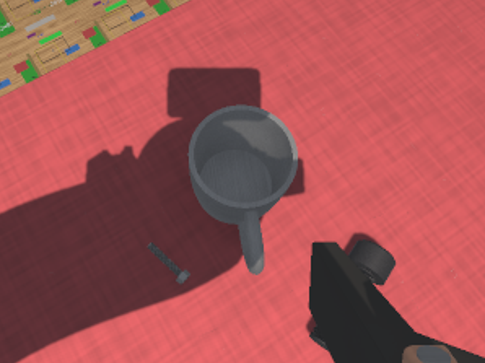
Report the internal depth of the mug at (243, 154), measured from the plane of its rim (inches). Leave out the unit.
2.7
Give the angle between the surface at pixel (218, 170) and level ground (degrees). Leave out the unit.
0
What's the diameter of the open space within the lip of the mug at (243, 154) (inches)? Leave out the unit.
2.7
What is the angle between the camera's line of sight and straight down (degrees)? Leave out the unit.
18
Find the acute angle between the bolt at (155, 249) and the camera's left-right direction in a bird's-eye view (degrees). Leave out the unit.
41
